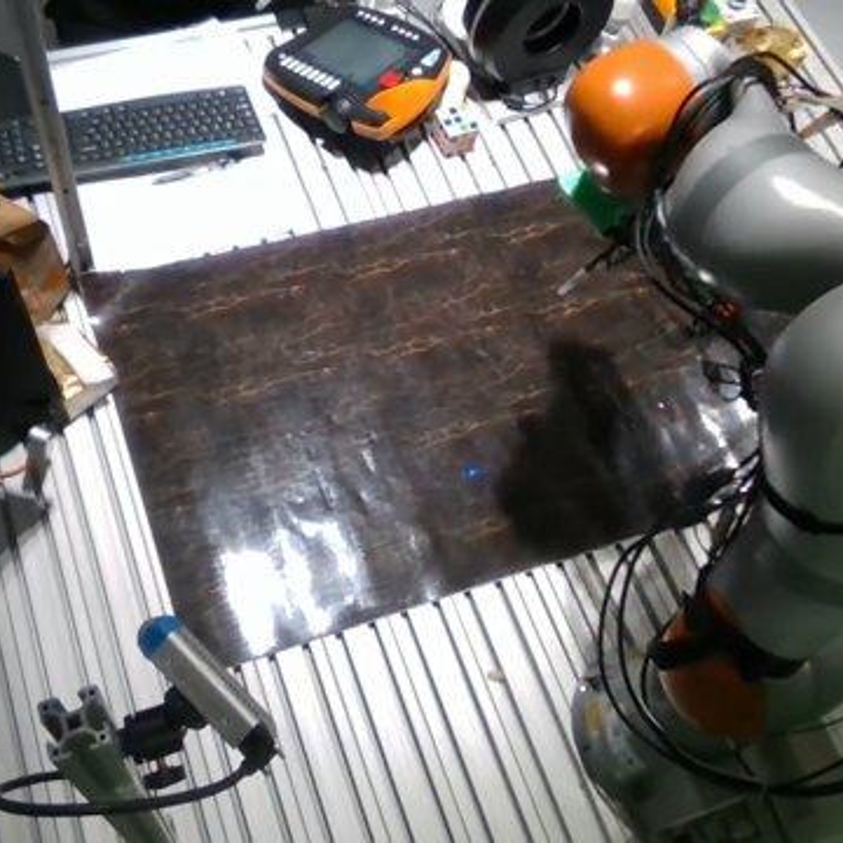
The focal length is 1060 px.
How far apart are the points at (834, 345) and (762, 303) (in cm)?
16.2
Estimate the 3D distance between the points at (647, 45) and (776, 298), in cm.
29.3
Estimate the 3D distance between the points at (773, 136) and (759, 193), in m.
0.068
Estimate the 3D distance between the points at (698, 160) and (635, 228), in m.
0.369
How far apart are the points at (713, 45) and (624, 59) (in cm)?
8.9
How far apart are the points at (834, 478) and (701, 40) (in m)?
0.467
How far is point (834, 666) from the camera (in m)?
0.974
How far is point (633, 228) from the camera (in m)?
1.247
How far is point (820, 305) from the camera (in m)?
0.737
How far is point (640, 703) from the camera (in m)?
1.172
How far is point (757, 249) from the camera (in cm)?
83.1
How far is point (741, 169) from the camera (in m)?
0.849
